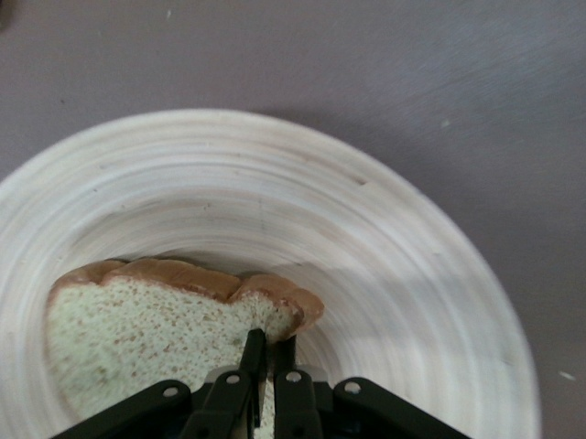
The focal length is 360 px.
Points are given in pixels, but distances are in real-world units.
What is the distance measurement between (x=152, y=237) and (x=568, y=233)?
20.5 centimetres

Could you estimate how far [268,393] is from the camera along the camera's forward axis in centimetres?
15.9

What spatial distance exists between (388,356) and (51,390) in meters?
0.183

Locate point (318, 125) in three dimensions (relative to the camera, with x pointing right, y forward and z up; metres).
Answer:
(0.011, 0.171, 0.046)

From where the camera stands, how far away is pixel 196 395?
0.381ft

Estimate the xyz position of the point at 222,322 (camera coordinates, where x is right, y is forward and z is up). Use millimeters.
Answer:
(-33, 160, -46)

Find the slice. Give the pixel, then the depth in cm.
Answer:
(146, 325), 16.6 cm

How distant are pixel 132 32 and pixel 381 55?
121mm

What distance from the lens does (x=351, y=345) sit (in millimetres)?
178

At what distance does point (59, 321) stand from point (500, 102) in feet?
0.766

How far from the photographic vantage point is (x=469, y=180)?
6.57 inches

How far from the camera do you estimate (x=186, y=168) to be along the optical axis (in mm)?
164

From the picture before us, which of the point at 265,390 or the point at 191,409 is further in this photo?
the point at 265,390

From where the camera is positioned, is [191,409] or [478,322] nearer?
[191,409]

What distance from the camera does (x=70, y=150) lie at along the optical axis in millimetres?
159

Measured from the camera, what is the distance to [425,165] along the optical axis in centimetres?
16.8

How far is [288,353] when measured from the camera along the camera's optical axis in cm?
13.8

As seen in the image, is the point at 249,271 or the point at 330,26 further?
the point at 249,271

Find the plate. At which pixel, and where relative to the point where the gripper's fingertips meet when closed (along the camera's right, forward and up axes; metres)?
[385,238], offset (0.052, 0.001, 0.052)
